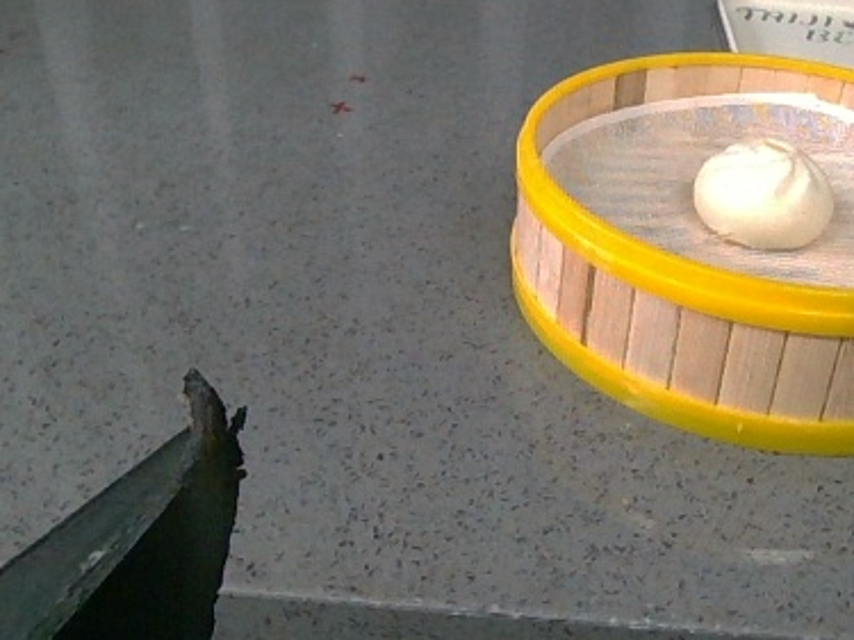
Sideways distance, fingertips to the yellow-rimmed wooden steamer basket at 782,356? Measure in metres. Tell me briefly.
=> Approximately 0.074 m to the right.
What direction, left or right, puts the gripper in line with the white pleated bun at 764,190? Tell me briefly.
=> The white pleated bun at 764,190? right.
How far past the fingertips, in the pointing direction, is the yellow-rimmed wooden steamer basket at 782,356? Measure in metres. Tell me briefly.
=> Around 0.161 m forward.
How far must the jaws travel forward to reach the level of the white pleated bun at 764,190? Measure in metres. Tell me briefly.
=> 0.251 m along the approach axis.
